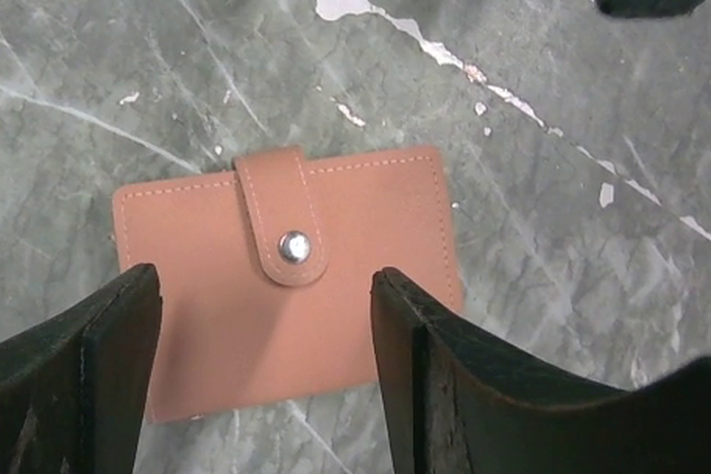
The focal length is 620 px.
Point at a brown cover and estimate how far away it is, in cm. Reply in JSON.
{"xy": [261, 328], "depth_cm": 18.9}
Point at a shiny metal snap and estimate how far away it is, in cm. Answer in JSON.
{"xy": [295, 245], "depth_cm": 18.4}
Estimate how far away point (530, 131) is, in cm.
22.2
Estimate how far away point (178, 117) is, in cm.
20.2
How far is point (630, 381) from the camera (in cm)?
23.5
